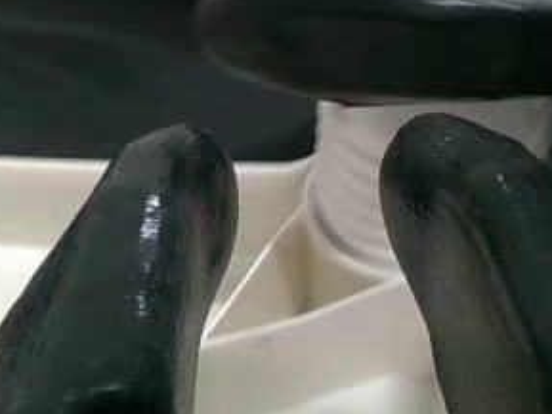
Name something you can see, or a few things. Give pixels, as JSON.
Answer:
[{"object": "corner socket", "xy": [356, 207]}]

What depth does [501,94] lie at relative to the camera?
115mm

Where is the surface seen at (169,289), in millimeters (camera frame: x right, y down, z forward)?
(-9, 7, 66)

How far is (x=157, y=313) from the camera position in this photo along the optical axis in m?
0.06

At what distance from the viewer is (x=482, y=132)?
0.292 ft

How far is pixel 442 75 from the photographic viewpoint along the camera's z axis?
0.12 meters

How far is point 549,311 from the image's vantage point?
0.208ft

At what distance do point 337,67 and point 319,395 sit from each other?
78 mm

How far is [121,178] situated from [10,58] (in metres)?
0.23

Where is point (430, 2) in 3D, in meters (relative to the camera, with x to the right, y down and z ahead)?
(0.022, -0.030, 0.111)

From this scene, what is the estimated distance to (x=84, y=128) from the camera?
0.830 feet

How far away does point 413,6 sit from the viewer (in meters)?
0.11

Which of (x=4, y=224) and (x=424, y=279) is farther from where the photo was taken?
(x=4, y=224)

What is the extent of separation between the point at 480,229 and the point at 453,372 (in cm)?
1.7

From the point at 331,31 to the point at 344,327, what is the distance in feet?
0.23

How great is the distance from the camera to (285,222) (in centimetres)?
18.8
